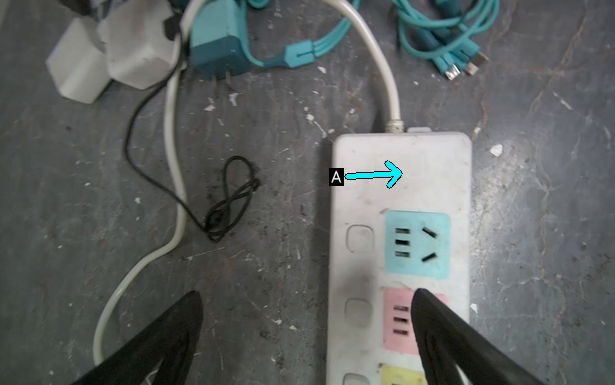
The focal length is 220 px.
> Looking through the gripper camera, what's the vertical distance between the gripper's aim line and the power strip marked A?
Up 34 millimetres.
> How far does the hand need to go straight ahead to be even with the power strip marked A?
54 millimetres.
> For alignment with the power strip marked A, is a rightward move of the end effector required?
Yes.
